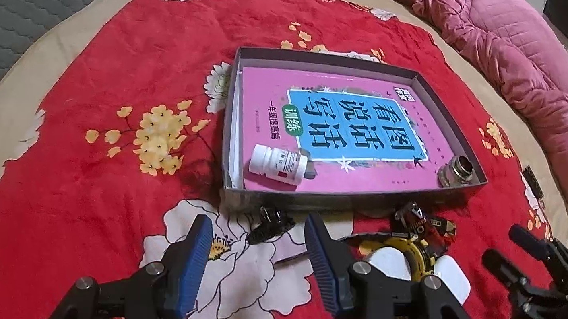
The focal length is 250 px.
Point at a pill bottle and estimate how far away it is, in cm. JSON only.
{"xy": [275, 163], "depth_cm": 20.4}
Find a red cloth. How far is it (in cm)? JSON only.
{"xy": [69, 210], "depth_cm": 17.1}
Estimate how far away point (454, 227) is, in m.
0.189
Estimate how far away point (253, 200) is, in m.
0.188
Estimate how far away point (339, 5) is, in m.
0.541
